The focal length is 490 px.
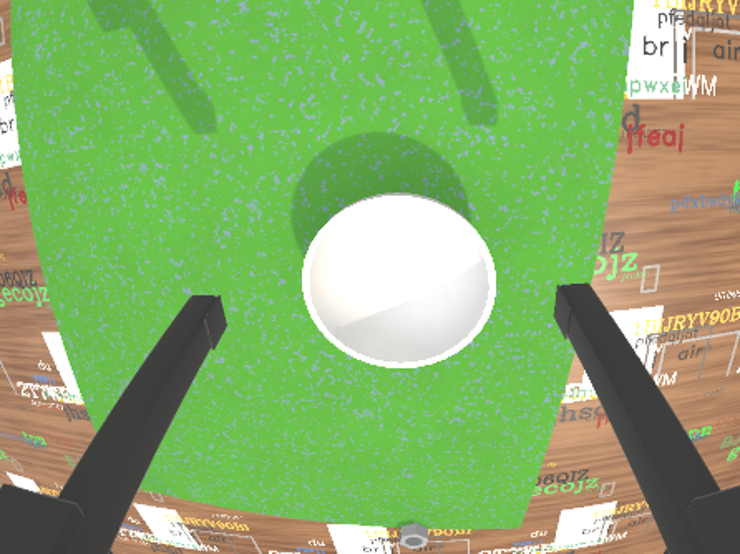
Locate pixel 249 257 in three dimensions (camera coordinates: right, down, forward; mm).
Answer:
(-61, -9, 246)

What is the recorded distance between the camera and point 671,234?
218 mm

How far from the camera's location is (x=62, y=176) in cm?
23.7

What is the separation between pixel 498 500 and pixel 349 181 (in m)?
0.242

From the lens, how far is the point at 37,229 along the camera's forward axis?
25.4cm

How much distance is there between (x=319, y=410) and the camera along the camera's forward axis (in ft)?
0.944

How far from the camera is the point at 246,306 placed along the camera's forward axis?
0.850 feet

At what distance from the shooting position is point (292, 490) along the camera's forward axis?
1.071 feet

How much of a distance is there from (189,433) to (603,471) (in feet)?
0.930

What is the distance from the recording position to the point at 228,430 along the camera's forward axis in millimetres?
305

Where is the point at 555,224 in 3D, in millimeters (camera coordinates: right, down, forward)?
(88, -24, 222)

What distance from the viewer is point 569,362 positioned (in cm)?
25.7

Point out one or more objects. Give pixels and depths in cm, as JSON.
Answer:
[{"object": "bowl", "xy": [399, 281], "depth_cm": 23.9}, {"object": "nut", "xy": [413, 536], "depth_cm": 32.5}]
